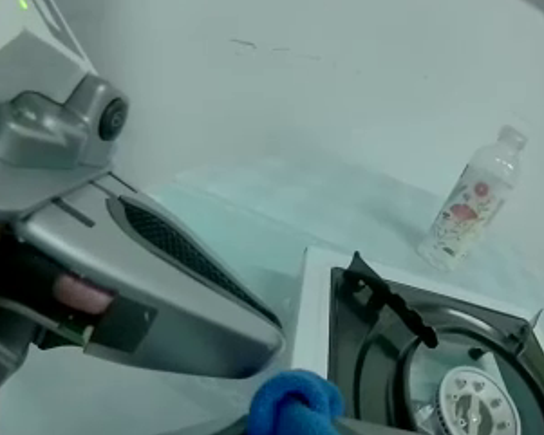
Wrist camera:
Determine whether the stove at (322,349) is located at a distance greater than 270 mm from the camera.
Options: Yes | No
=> No
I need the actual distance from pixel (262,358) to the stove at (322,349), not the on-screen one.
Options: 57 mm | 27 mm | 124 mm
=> 57 mm
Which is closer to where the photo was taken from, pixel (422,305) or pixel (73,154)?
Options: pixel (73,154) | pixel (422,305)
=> pixel (73,154)
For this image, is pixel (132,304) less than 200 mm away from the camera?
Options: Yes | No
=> Yes
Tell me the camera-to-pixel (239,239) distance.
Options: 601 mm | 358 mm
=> 358 mm
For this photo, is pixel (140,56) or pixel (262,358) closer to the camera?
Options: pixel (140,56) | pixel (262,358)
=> pixel (262,358)
